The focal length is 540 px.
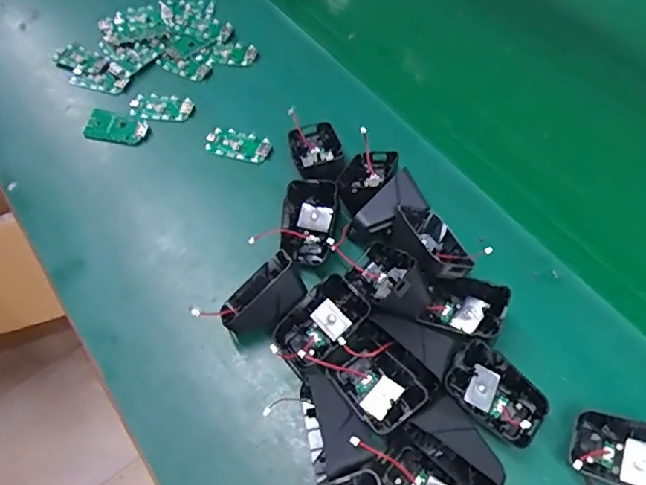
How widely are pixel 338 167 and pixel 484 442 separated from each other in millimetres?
246

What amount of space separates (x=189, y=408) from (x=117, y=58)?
1.340 feet

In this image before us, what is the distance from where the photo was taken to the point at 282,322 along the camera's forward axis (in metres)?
0.403

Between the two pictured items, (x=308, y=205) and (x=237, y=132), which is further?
(x=237, y=132)

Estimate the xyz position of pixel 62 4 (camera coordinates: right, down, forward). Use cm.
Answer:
(-33.6, -30.7, 70.4)

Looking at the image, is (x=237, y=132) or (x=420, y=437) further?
(x=237, y=132)

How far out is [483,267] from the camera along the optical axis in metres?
0.442

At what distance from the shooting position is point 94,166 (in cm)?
52.6

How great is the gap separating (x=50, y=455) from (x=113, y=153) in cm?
89.9

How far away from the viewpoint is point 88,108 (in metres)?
0.568

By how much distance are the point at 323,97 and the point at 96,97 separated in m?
0.246

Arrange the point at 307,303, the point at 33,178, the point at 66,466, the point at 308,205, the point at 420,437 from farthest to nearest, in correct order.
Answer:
the point at 66,466 → the point at 33,178 → the point at 308,205 → the point at 307,303 → the point at 420,437

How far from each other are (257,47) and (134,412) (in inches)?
15.76

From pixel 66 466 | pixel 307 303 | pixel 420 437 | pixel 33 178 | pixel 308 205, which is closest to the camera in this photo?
pixel 420 437

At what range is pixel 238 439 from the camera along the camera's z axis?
0.376m

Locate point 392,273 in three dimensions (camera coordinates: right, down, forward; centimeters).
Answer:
(5.4, 2.4, 41.3)

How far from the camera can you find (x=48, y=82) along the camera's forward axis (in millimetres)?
585

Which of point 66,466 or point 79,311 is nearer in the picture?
point 79,311

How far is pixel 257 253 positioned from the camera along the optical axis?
1.431 ft

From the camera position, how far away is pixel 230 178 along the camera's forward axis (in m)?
0.496

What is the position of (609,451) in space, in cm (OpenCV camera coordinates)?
(19.1, 13.9, 35.0)

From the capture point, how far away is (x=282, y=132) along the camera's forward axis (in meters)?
0.521

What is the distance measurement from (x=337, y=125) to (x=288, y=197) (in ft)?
0.313
